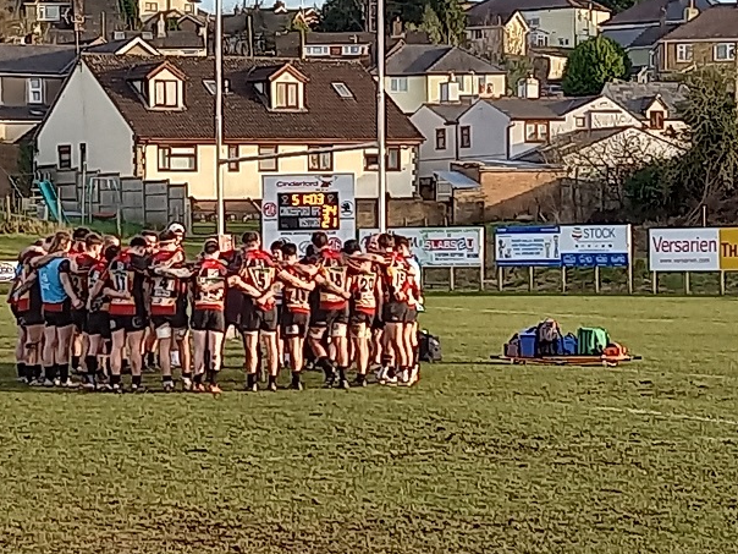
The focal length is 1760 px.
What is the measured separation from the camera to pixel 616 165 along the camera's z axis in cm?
5653

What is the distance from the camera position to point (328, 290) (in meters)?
19.2

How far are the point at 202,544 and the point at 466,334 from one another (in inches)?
676

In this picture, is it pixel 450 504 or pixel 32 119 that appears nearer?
pixel 450 504

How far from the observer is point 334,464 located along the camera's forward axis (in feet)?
45.0

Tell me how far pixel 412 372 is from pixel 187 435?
5060 millimetres

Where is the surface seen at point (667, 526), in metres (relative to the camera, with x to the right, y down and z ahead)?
(1.88, 1.57, 11.09)

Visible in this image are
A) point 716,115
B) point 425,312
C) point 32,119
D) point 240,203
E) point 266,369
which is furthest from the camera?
point 32,119

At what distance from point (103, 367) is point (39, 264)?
1.35m

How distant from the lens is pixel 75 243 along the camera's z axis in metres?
19.6

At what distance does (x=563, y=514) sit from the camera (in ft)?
37.9

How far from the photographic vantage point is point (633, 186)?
55.1 metres

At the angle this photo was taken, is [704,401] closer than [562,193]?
Yes

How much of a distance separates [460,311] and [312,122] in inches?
1266

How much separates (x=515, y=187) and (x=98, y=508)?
48646 millimetres

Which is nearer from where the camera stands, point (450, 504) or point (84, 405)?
point (450, 504)

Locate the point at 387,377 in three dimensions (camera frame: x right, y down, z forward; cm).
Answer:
(22, 114, 2000)

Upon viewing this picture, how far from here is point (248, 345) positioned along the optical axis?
19.0 m

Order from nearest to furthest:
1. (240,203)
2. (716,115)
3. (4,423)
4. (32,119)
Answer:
(4,423), (716,115), (240,203), (32,119)

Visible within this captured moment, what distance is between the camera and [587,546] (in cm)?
1048

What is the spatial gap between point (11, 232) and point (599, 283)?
17.5 m

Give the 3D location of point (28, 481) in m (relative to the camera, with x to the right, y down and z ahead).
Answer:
(-2.50, 1.50, 12.86)

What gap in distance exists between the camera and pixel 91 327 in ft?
62.9
